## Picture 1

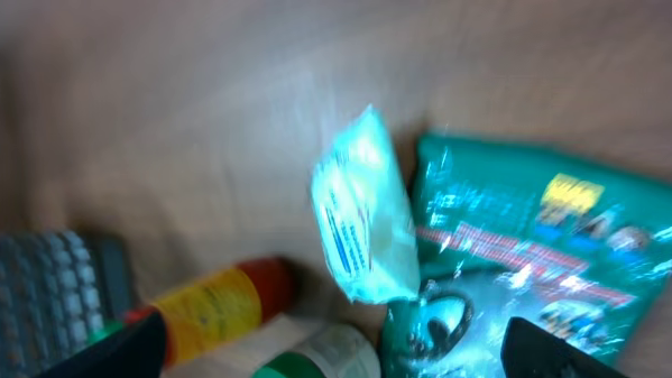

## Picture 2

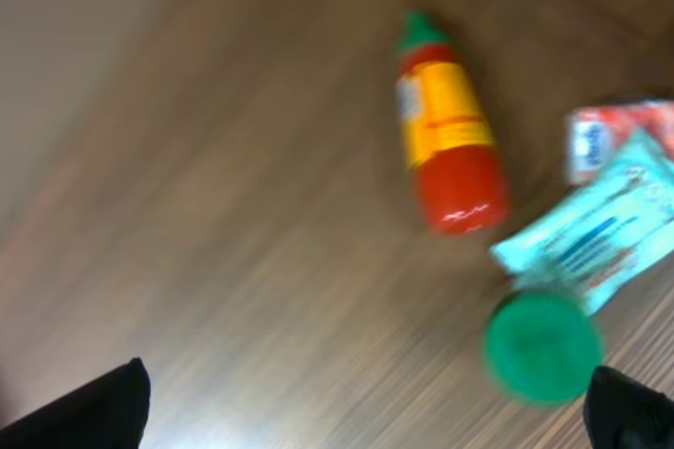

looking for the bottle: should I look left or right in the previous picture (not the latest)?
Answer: left
